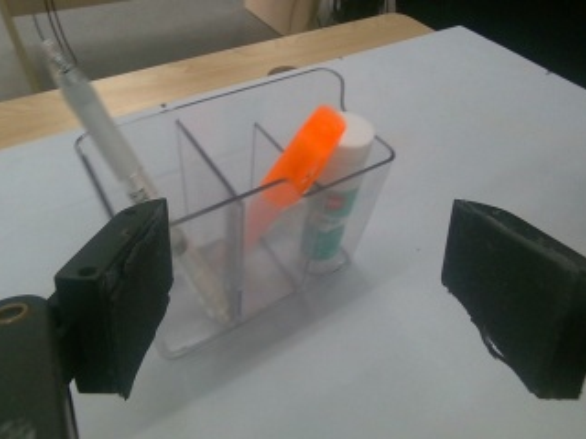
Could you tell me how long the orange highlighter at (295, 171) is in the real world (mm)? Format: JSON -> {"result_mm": 62}
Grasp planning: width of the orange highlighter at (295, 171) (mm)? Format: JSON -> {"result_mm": 15}
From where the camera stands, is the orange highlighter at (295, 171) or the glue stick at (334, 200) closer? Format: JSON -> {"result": "orange highlighter"}
